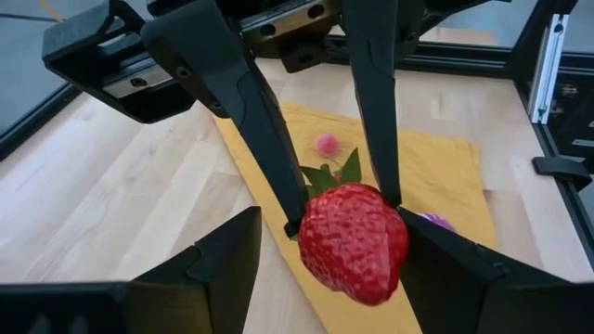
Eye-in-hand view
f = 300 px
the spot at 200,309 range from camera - 6 centimeters
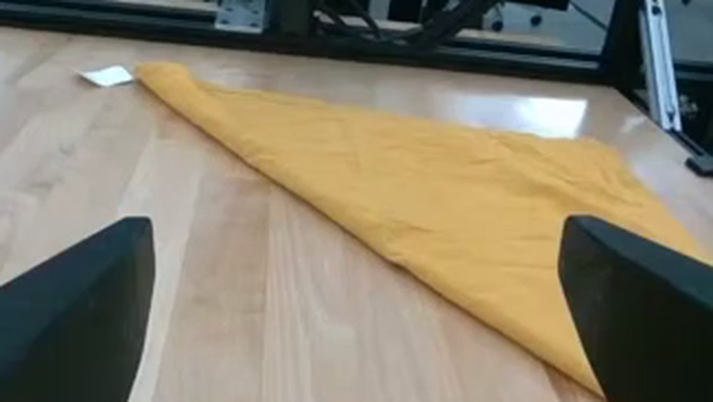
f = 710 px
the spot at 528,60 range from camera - 78 centimeters
